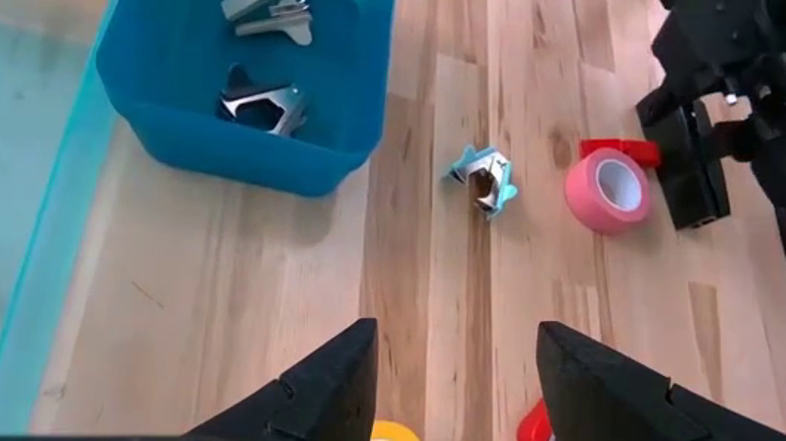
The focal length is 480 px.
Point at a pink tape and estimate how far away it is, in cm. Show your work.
Position in the image: (609, 184)
Endpoints: (579, 163), (638, 222)
Size in the image = √((638 − 579)² + (222 − 163)²) = 83 px
Physical size ≈ 6.1 cm
Depth = focal length × physical size / size in the image = 480 × 6.1 / 83 = 35.3 cm
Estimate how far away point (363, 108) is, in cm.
28.6
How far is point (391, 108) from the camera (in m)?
0.332
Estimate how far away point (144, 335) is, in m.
0.236
